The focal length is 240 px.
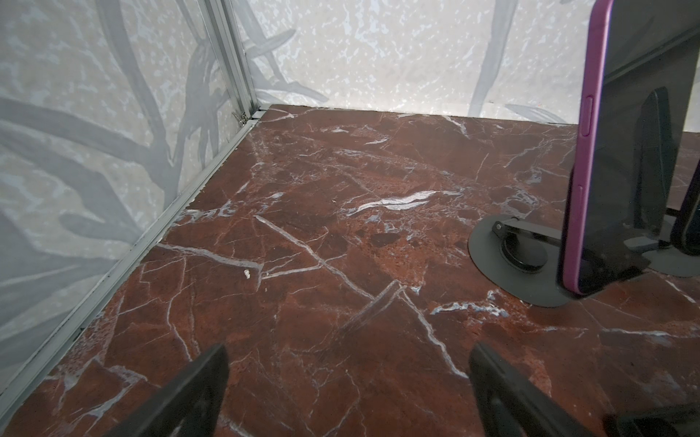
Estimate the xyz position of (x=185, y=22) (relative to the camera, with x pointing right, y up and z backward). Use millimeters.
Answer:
(-213, 239, -319)

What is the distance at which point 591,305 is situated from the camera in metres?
0.180

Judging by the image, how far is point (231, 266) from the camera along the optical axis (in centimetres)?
20.9

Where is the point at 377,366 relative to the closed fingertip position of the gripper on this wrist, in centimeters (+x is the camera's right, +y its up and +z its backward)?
(1.8, -4.0, -6.3)

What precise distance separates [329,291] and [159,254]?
0.158 metres

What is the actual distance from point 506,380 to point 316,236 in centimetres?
17.5

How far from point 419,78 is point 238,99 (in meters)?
0.302

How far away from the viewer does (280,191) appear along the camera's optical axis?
26.8 centimetres

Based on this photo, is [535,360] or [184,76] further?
[184,76]

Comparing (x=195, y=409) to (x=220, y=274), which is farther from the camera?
(x=220, y=274)

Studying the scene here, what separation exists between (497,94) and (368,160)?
242 millimetres

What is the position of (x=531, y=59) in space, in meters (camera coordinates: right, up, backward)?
(0.253, 0.205, -0.340)

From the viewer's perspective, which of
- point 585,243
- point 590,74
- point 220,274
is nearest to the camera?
point 590,74

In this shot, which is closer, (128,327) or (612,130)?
(612,130)

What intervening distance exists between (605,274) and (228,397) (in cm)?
23.7

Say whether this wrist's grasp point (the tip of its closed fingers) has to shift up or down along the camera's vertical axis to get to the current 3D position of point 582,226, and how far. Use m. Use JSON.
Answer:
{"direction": "up", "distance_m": 0.046}

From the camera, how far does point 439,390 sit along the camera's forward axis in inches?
5.87

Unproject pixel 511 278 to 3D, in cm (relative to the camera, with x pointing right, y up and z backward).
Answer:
(12.9, -4.5, -19.3)

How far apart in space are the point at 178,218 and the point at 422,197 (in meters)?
0.249

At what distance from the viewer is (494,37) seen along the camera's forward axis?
0.330m

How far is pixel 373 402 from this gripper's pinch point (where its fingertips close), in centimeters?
7.5

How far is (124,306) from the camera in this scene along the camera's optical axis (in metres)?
0.188

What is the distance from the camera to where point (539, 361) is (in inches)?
6.21

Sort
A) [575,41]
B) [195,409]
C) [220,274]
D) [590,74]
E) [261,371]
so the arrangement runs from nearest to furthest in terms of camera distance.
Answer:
[195,409]
[590,74]
[261,371]
[220,274]
[575,41]

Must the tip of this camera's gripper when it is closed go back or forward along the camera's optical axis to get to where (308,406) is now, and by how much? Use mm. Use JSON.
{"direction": "forward", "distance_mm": 51}

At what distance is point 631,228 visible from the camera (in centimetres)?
14.2

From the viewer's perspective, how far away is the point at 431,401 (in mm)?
146
